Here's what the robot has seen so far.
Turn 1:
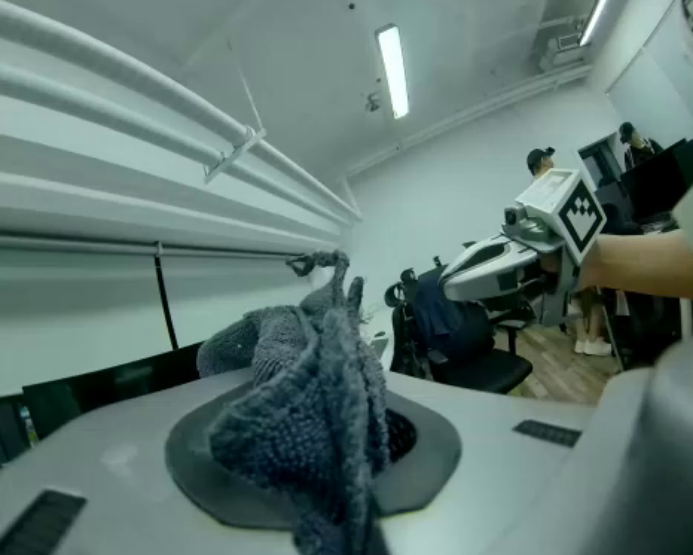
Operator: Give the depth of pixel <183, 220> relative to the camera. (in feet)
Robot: about 3.1 ft
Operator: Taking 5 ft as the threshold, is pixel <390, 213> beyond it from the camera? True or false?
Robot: true
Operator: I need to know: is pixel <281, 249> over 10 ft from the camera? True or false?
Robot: false
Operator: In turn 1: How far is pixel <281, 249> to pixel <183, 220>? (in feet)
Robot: about 3.6 ft
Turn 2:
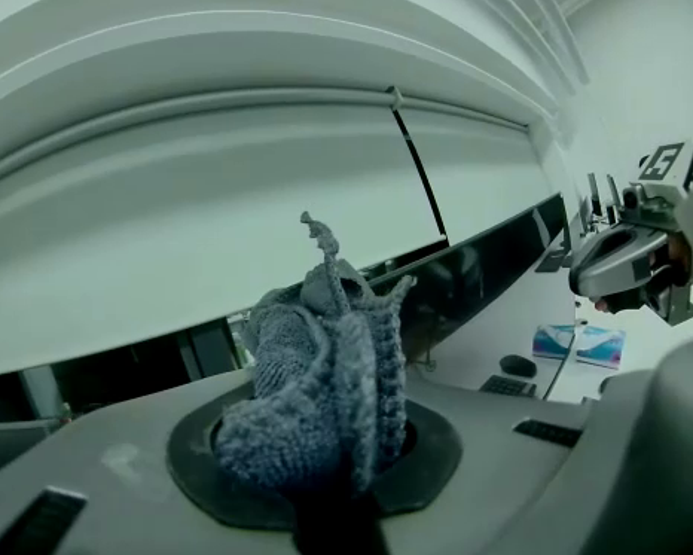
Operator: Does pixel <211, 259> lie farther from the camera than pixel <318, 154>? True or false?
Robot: false
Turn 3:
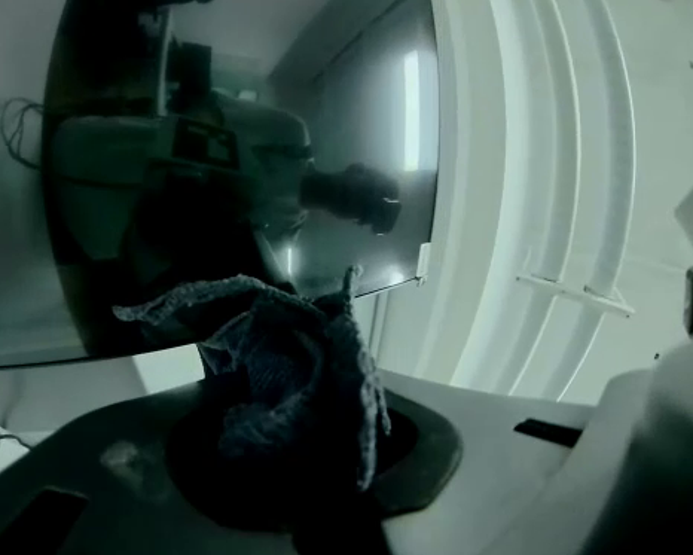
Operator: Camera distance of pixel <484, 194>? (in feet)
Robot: about 2.4 ft
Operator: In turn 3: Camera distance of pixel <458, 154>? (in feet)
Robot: about 2.0 ft
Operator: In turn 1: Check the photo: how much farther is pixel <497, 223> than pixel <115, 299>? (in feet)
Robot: about 6.0 ft
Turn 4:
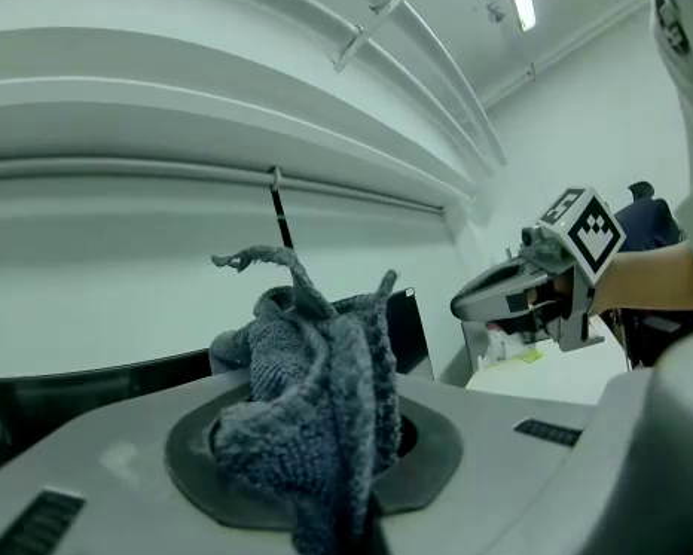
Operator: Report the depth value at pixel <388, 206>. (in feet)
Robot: about 4.4 ft
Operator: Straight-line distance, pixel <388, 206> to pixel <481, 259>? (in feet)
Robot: about 3.5 ft
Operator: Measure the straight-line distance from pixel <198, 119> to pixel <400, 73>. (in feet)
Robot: about 2.6 ft
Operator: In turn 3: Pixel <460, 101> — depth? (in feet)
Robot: about 1.8 ft
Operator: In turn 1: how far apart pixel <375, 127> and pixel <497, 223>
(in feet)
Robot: about 6.1 ft
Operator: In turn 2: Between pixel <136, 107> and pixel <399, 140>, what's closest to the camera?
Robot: pixel <136, 107>
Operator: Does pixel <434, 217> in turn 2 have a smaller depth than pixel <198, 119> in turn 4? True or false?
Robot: false
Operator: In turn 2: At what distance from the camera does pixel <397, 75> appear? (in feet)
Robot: about 2.0 ft
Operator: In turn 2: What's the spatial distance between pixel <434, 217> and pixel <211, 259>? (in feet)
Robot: about 2.4 ft
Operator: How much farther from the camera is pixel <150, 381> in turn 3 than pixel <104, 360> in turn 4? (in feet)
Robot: 0.3 ft
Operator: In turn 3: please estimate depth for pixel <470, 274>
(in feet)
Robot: about 2.8 ft
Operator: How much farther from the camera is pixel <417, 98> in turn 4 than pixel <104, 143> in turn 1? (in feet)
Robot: 1.3 ft
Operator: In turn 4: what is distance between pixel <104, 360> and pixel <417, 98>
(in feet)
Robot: about 4.8 ft
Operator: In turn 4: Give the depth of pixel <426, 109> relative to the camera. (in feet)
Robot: about 3.2 ft
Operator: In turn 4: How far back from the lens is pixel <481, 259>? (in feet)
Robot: about 6.1 ft
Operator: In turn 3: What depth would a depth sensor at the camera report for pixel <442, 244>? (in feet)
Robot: about 2.3 ft
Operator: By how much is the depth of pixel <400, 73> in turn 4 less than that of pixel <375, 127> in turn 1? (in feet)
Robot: 5.4 ft
